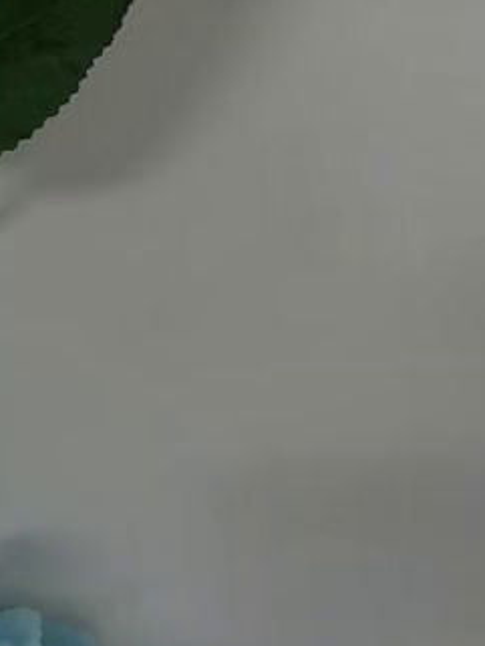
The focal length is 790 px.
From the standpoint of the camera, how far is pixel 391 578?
0.259m

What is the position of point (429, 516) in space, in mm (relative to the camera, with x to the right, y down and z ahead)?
(58, 59, 254)

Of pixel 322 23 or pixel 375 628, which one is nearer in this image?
pixel 322 23

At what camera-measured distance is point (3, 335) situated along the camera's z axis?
0.219 metres

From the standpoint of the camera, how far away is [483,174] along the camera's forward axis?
0.730ft

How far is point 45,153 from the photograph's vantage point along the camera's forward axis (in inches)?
8.09

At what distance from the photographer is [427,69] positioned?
21.1 cm

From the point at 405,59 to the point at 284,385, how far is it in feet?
0.322

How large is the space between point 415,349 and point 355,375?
19 millimetres

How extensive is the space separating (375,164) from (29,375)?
4.46 inches

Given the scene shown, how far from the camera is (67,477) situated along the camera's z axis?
235mm

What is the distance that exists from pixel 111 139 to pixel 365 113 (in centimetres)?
6.9

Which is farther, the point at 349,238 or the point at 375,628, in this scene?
the point at 375,628

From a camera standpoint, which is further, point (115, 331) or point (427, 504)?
point (427, 504)

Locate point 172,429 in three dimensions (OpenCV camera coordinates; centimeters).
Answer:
(-2.0, 3.0, 23.4)

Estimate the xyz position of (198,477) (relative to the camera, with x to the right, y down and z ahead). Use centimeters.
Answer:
(-1.3, 4.5, 24.0)

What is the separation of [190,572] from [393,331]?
0.096m

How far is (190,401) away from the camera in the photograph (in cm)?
23.2

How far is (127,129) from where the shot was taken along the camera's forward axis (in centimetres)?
20.6

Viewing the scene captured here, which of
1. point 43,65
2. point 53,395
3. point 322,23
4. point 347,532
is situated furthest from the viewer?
point 347,532

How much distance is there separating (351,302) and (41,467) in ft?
0.332

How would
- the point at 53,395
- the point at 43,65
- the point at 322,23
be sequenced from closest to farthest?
the point at 43,65
the point at 322,23
the point at 53,395

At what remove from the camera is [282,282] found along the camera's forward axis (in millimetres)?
225
